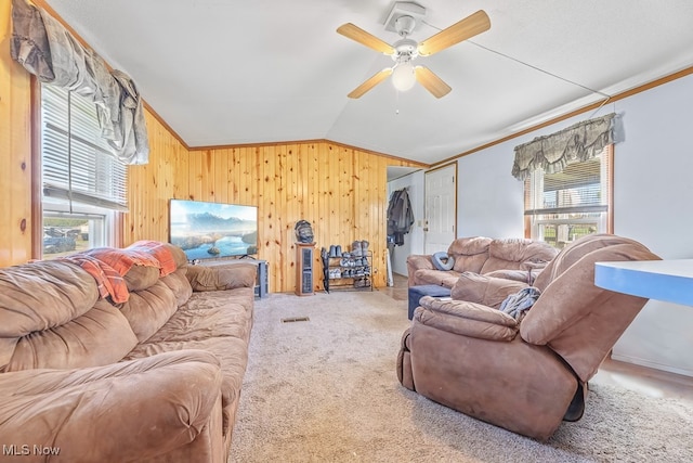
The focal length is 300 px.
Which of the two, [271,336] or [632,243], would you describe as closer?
[632,243]

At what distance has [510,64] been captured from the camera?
2355 millimetres

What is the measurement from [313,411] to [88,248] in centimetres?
197

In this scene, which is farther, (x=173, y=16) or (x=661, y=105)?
(x=661, y=105)

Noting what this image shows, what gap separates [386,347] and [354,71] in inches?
97.0

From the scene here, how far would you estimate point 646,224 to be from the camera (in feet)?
7.93

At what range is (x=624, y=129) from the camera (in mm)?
2582

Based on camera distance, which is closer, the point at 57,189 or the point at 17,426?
the point at 17,426

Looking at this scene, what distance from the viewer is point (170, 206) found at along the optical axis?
348 cm

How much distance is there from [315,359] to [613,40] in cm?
301

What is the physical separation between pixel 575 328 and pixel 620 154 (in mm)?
2167

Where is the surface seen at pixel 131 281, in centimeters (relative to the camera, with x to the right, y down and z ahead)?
(-125, 29, 176)

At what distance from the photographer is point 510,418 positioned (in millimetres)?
1472

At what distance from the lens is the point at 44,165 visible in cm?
167

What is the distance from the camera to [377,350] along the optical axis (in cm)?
251

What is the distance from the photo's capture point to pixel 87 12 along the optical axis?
5.50 ft

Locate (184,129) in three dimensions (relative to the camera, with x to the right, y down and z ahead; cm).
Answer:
(-196, -123, 367)

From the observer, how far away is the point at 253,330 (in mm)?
3000

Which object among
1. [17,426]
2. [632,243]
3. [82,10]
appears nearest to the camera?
[17,426]

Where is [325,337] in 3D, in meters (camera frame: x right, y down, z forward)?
(-0.20, 0.98, 2.80)

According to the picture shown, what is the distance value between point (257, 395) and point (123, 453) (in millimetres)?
1232

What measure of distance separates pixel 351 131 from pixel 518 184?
7.59 ft

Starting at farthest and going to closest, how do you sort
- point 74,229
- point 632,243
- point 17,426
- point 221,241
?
1. point 221,241
2. point 74,229
3. point 632,243
4. point 17,426
